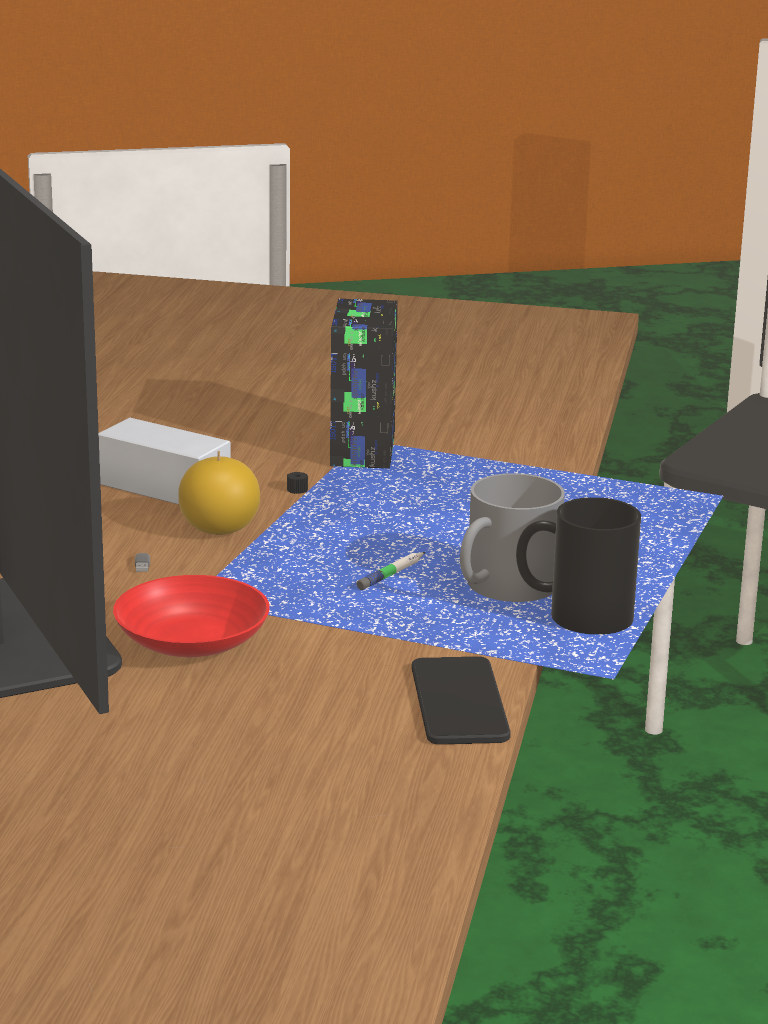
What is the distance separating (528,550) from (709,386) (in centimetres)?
299.7

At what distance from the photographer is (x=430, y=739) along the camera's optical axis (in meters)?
1.751

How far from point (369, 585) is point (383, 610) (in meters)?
0.049

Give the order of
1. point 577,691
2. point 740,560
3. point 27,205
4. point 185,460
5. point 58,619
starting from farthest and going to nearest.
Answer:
1. point 740,560
2. point 577,691
3. point 185,460
4. point 58,619
5. point 27,205

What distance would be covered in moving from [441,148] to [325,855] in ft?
13.556

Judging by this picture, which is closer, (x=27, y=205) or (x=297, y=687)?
(x=27, y=205)

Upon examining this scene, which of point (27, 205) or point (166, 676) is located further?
point (166, 676)

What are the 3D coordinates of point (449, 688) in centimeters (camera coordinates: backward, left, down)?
(-182.6, -5.7, 15.4)

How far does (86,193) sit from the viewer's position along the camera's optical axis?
3.352m

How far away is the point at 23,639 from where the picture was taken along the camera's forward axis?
189.3 centimetres

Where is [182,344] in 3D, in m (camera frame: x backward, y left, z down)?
(-2.691, 0.259, -0.215)

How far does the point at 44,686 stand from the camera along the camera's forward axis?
71.79 inches

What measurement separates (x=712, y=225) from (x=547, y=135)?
0.563 meters

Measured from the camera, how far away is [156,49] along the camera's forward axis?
5256 millimetres

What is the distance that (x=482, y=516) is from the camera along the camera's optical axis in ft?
6.525

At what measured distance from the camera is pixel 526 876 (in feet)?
9.779

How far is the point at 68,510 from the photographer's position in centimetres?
161.9

